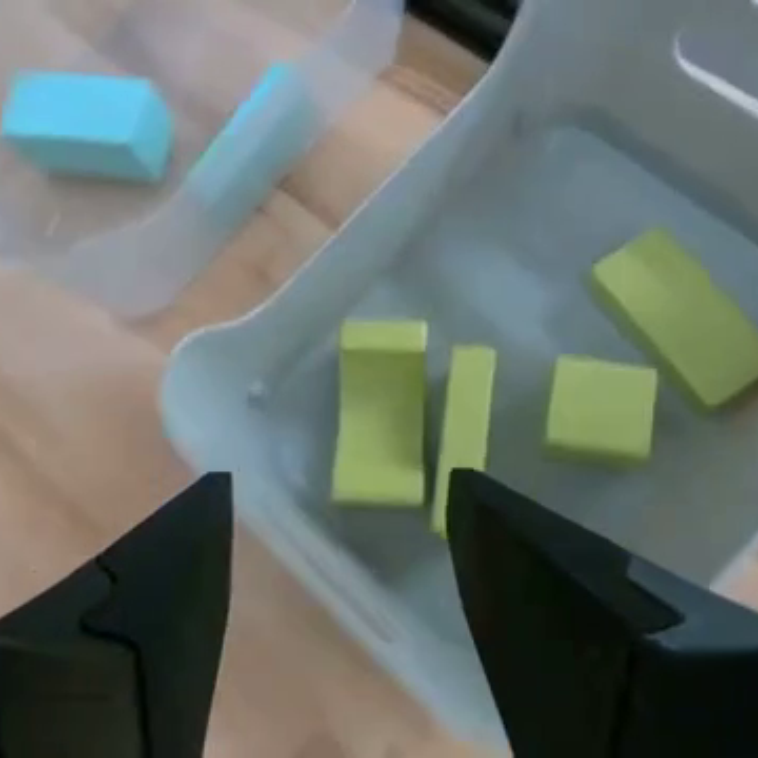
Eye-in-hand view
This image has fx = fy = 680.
Operator: In the image, going from the light blue block located at (87,123) to the small lime green cube located at (601,407), is the direction up or down?
Robot: down
Operator: Could you check if the small lime green cube located at (601,407) is to the left or right of the light blue block located at (87,123) in this image?
Robot: right
